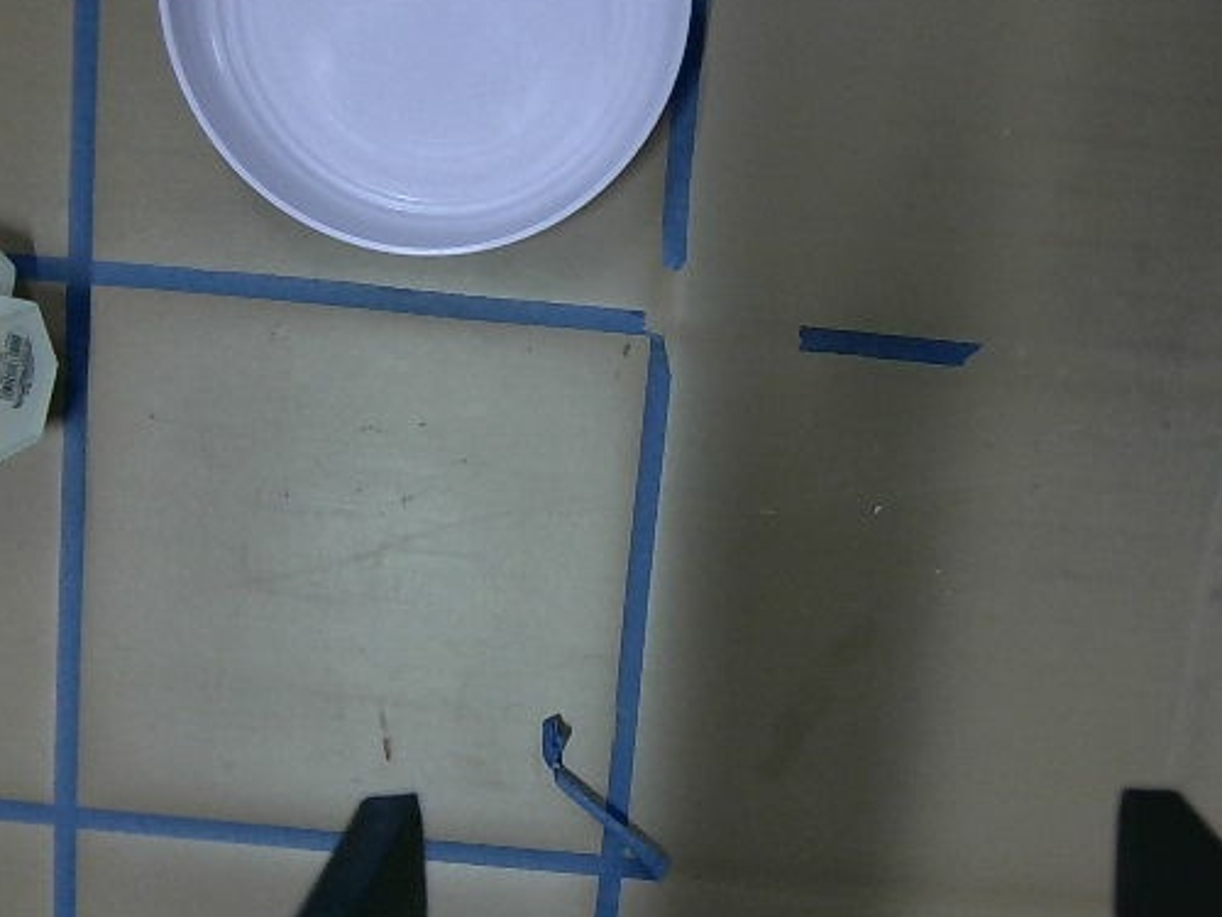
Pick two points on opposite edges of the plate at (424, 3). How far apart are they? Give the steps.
True span ≈ 19.6 cm
Opposite edges: (164, 30), (685, 30)
Apparent span = 685 − 164 = 521 px
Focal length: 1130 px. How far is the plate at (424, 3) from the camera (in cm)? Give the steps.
Depth = focal length × true span / apparent span = 1130 × 19.6 / 521 = 42.5 cm
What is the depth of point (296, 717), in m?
0.489
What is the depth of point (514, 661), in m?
0.485
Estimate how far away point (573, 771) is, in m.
0.492
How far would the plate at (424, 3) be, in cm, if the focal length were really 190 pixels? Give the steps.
Depth = focal length × true span / apparent span = 190 × 19.6 / 521 = 7.1 cm
